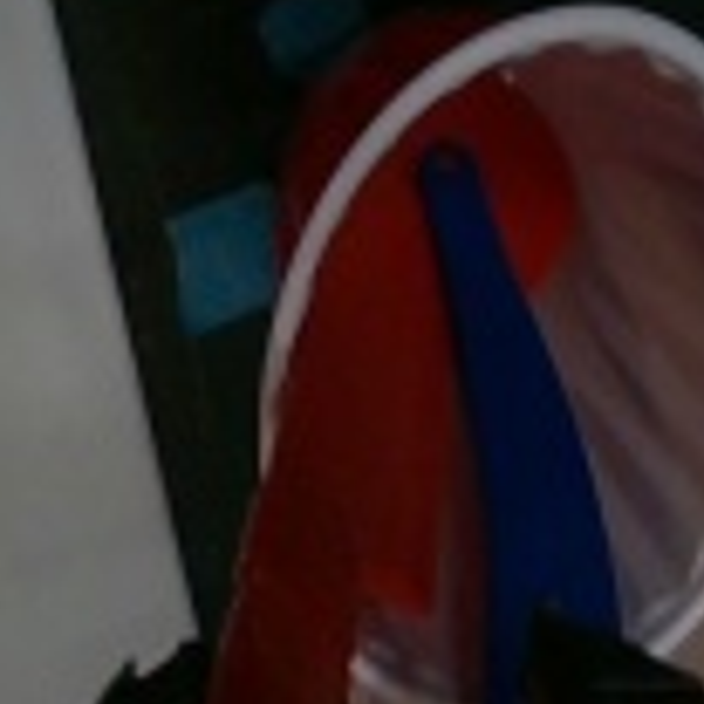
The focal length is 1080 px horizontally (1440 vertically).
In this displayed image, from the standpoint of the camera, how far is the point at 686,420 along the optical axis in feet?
0.719

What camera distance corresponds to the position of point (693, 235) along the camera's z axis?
0.704 ft

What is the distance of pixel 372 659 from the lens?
0.641ft

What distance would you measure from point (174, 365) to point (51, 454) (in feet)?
0.121

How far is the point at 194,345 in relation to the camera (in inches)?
11.18

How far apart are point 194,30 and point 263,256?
45 mm

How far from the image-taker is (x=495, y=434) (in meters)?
0.215

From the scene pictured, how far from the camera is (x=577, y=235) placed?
10.21 inches

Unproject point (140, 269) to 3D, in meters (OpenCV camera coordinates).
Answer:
(-0.054, -0.015, 0.276)

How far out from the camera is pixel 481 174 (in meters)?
0.255

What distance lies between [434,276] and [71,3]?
0.319ft

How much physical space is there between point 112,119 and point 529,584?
0.135 metres

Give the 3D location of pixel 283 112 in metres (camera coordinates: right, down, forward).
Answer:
(-0.017, -0.044, 0.274)

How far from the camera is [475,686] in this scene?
0.203 metres

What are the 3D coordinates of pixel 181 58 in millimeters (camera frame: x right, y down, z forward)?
(-41, -52, 266)

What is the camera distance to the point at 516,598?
198mm
